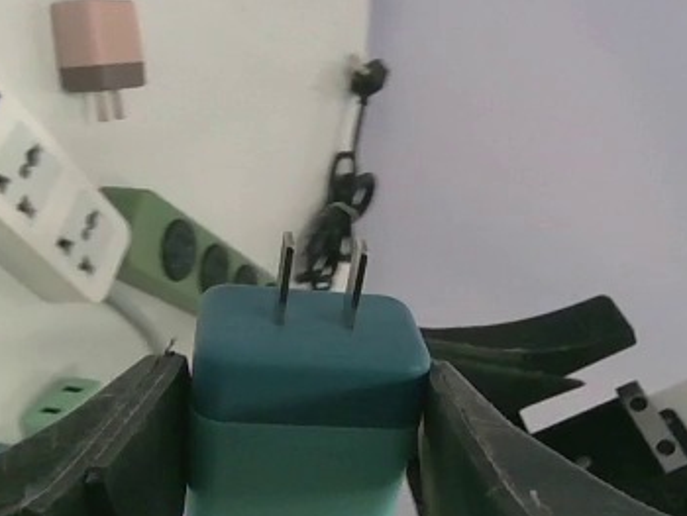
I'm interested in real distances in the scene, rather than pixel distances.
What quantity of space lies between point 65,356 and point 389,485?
12.04 inches

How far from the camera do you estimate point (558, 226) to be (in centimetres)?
78.1

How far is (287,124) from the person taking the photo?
0.65m

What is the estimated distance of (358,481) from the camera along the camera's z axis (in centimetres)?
13.8

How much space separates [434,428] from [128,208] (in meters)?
0.32

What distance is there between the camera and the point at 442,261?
2.693ft

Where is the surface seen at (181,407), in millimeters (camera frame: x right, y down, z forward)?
(-28, 26, 132)

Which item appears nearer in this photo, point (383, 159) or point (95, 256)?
point (95, 256)

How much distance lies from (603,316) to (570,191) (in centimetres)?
51.7

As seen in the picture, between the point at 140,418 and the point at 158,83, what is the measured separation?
39.3 centimetres

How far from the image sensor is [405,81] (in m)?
0.84

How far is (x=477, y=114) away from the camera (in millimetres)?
811

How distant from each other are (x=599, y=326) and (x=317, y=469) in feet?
0.58

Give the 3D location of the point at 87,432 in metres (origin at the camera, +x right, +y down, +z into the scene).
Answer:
(-0.034, 0.023, 0.099)

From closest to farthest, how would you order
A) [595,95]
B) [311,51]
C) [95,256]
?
[95,256] → [311,51] → [595,95]

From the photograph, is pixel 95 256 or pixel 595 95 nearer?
pixel 95 256

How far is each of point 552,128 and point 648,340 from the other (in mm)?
231

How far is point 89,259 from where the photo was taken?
1.217ft

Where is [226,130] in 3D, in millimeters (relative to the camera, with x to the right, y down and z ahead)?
(-83, -90, 549)

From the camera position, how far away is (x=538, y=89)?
0.79m

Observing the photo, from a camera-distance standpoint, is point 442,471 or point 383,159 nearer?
point 442,471

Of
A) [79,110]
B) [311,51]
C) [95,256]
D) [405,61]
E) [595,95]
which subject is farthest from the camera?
[405,61]

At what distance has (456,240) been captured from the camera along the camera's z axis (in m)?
0.82
